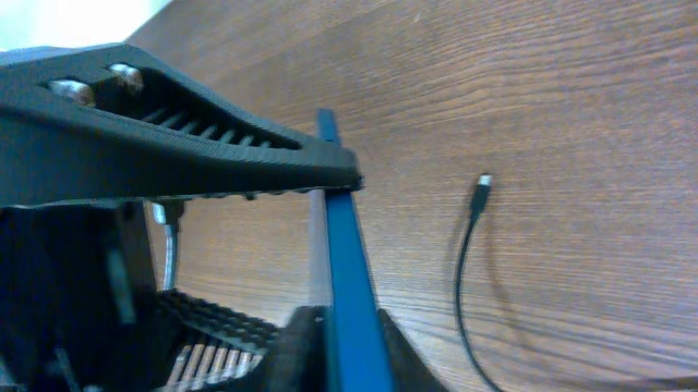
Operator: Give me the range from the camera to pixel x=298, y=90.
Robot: 35.8 centimeters
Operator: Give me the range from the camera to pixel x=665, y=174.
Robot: 18.5 centimeters
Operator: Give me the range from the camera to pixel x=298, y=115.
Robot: 35.7 centimeters
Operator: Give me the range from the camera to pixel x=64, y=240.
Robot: 9.9 centimeters
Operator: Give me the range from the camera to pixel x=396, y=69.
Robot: 28.8 centimeters
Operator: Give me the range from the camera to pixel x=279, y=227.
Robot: 37.0 centimeters
